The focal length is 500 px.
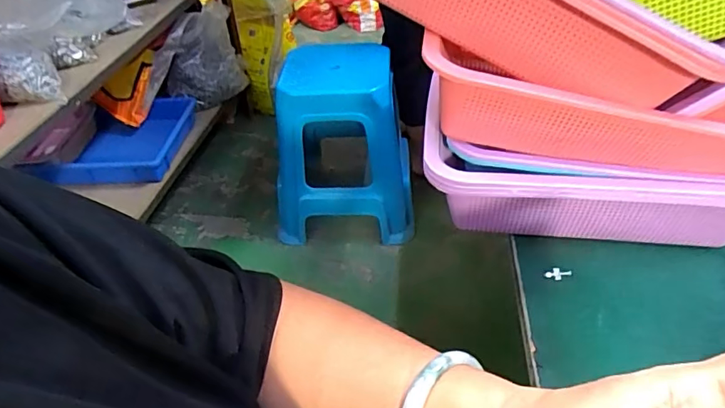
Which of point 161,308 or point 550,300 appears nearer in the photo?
point 161,308

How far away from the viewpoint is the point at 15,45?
37.50 inches

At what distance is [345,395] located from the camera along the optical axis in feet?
0.907

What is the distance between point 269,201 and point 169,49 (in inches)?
21.51

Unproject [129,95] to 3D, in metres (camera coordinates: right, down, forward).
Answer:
(-0.693, -0.323, 1.487)

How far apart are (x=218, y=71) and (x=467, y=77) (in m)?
1.346

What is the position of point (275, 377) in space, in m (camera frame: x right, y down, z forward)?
(-0.052, 0.103, 0.297)

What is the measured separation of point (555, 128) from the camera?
1.265 ft

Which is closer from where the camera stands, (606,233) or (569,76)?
(569,76)

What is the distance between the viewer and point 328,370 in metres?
0.282

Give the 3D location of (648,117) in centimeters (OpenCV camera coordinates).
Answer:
(20.1, -6.1, 35.2)

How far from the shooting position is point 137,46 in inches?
48.83

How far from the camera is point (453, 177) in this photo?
40.8cm

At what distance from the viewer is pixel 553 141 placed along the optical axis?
15.69 inches

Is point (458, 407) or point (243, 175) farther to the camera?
point (243, 175)

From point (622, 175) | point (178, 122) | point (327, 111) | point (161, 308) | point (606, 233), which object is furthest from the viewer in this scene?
point (178, 122)

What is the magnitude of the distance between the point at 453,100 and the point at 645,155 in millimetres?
158

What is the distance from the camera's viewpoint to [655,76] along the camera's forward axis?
1.089ft

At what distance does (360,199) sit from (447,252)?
0.295m

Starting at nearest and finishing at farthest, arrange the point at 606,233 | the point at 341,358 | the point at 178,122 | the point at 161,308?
the point at 161,308 → the point at 341,358 → the point at 606,233 → the point at 178,122

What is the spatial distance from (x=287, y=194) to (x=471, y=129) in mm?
1013

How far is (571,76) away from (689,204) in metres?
0.144

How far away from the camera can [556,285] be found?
16.84 inches
